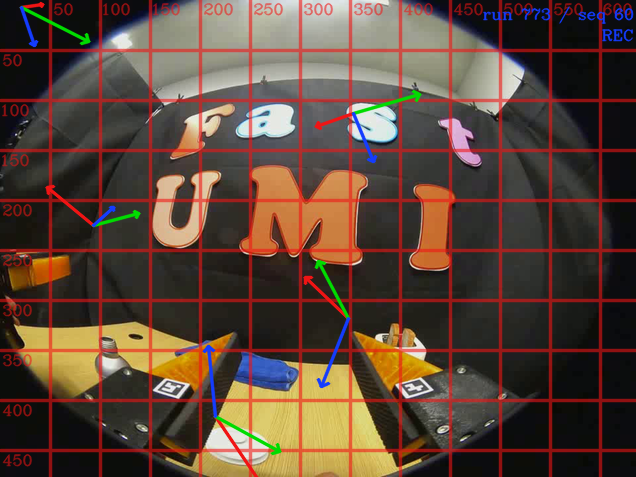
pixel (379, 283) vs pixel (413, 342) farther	Pixel (379, 283)
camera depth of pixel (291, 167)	63 cm
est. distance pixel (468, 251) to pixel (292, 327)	62 cm
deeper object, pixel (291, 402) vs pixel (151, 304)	Pixel (151, 304)
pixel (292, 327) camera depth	59 cm
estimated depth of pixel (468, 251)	55 cm
